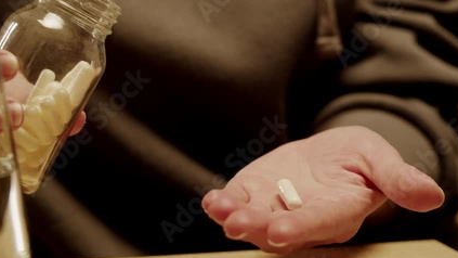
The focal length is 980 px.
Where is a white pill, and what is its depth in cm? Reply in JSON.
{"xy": [79, 82], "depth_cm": 44.9}
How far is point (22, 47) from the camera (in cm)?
46.0
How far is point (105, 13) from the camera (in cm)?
45.3
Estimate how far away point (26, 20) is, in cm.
46.4
